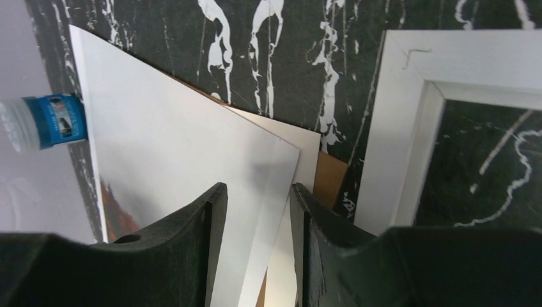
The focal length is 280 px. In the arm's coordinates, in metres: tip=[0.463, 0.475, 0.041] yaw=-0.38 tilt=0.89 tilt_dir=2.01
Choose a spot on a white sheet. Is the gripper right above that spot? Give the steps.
White sheet: at (303, 153)
Where the gripper would land: (276, 180)
Offset right in the image ≈ 0.017 m
Offset up in the image ≈ 0.019 m
Image right, in the arm's axes = (cos(yaw), sin(yaw)) = (cos(-0.38), sin(-0.38)) = (0.929, -0.371)
Image up, in the arm's axes = (-sin(yaw), cos(yaw)) = (0.371, 0.929)
Move = offset right × image right + offset up × image up = 0.017 × (0.929, -0.371) + 0.019 × (0.371, 0.929) = (0.023, 0.011) m
Goal = tip + move = (0.463, 0.475) + (0.023, 0.011) = (0.486, 0.486) m
Length of the move = √(0.023² + 0.011²) = 0.025 m
Lined up (within 0.02 m)? 0.025 ≥ 0.02, so no
